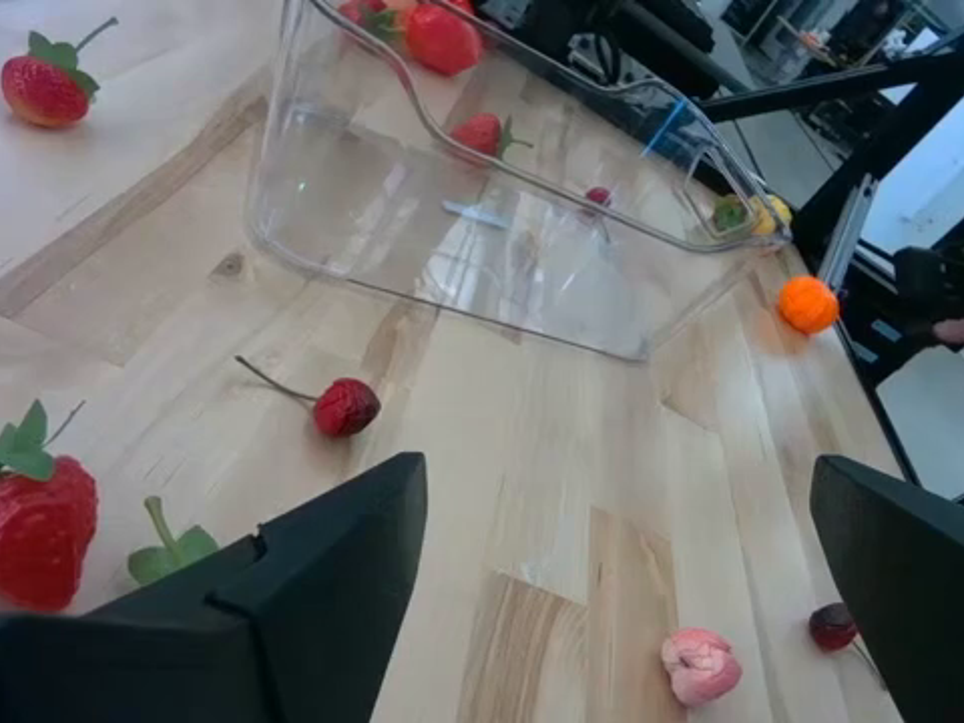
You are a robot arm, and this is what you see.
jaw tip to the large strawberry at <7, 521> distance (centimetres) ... 12.6
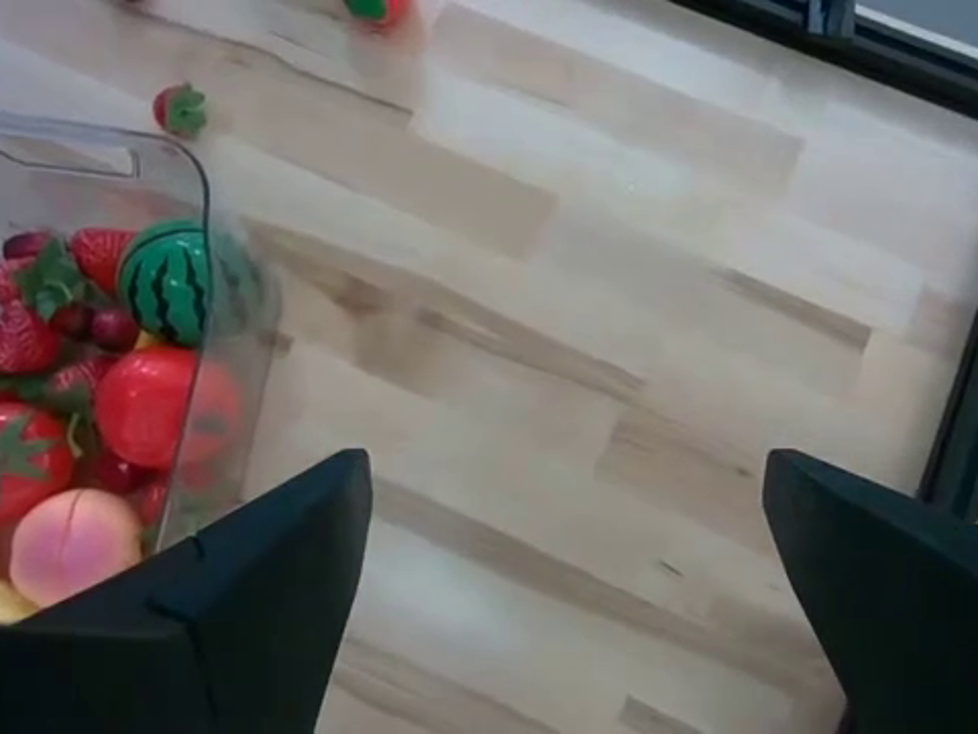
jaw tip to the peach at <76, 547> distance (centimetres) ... 27.8
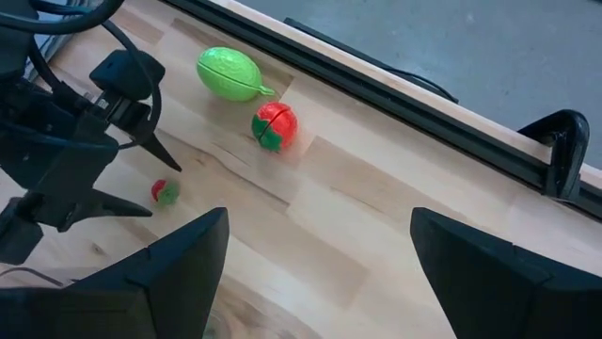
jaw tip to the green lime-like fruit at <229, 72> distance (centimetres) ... 23.3
